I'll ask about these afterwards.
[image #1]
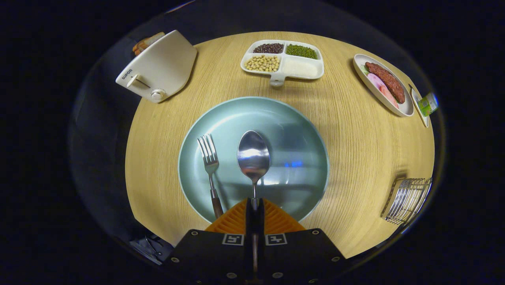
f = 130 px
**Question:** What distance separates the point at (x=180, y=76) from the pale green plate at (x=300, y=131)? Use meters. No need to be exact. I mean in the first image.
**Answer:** 0.27 m

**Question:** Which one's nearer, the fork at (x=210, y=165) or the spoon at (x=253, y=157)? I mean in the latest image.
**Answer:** The spoon

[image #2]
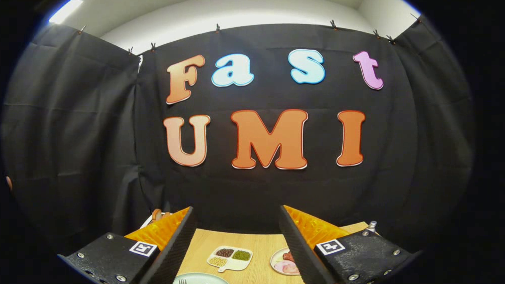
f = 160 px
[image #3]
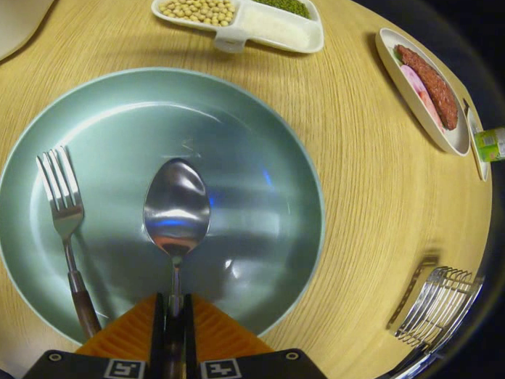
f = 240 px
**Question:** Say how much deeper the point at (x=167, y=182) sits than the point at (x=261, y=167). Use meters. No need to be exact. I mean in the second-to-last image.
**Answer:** 0.12 m

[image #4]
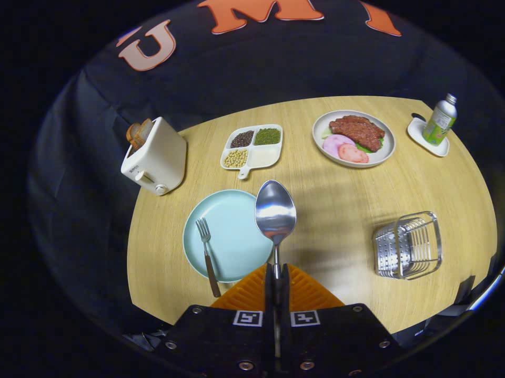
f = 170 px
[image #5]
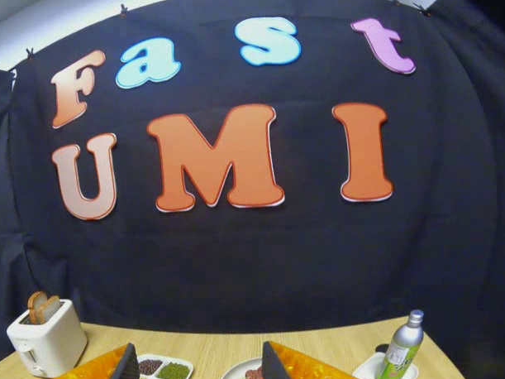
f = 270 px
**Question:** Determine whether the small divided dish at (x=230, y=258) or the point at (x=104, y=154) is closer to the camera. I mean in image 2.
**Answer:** The small divided dish at (x=230, y=258)

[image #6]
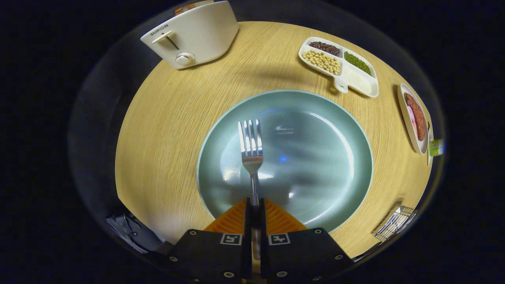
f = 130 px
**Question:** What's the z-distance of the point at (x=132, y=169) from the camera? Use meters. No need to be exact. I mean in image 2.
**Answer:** 0.87 m

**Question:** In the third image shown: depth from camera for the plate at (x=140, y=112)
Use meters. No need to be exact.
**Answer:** 0.14 m

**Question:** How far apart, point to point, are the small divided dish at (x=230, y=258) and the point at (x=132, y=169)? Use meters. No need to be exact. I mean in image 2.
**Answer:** 0.86 m

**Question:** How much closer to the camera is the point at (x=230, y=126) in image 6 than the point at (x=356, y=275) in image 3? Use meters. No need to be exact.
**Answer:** 0.04 m

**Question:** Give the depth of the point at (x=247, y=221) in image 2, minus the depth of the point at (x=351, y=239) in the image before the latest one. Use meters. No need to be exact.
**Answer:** 0.11 m

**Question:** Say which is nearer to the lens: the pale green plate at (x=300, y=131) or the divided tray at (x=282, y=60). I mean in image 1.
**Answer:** The pale green plate

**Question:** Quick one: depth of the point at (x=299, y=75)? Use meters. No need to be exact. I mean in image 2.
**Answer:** 0.74 m

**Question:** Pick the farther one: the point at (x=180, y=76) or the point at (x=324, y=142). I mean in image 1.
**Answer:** The point at (x=180, y=76)

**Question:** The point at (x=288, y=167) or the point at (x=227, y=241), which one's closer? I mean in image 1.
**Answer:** The point at (x=227, y=241)

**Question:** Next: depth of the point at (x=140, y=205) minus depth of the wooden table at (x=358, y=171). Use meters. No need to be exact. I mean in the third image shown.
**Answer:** -0.05 m

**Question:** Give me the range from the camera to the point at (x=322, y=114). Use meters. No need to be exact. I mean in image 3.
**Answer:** 0.19 m

